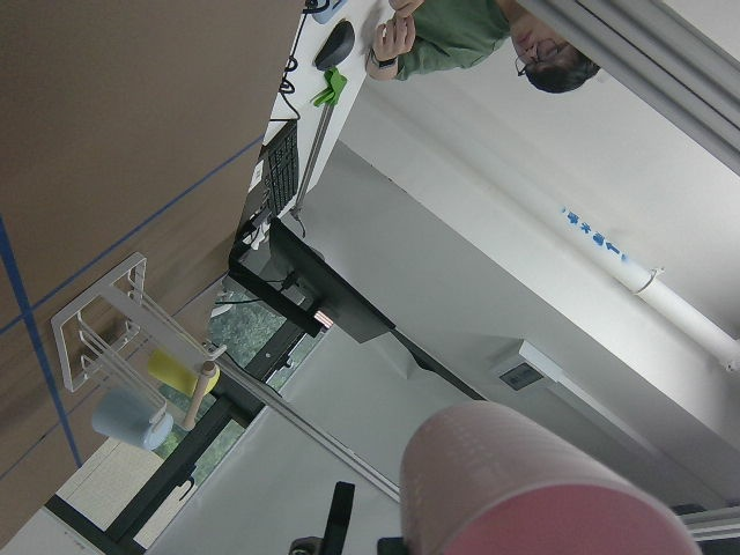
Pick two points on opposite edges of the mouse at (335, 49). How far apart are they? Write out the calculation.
Real size ≈ 9.8 cm
Edges: (323, 69), (351, 25)
Size in pixels = √((351 - 323)² + (69 - 25)²) = 52 px
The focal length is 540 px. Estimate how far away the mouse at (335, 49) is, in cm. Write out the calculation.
Depth = focal length · real size / size in pixels = 540 · 9.8 / 52 = 101.8 cm
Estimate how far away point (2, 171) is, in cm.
38.6
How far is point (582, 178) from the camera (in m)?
2.70
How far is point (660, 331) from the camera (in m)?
2.58
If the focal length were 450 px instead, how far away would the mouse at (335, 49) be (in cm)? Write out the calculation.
Depth = focal length · real size / size in pixels = 450 · 9.8 / 52 = 84.8 cm
